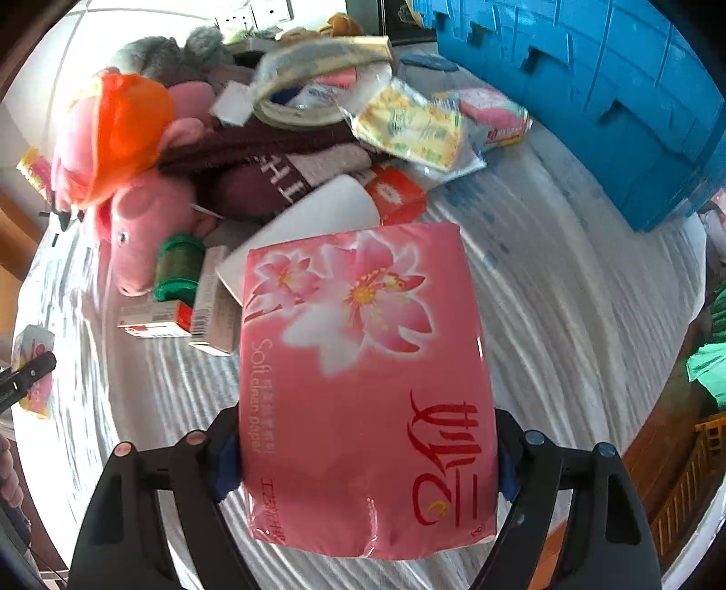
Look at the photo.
camera range to the surface at [436, 469]	0.07 m.
nearer of the surface at [239, 523] and the surface at [433, 283]	The surface at [433, 283].
camera-to-surface at [438, 410] distance	0.08 m.
sensor-to-surface at [506, 134] distance	0.27 m.
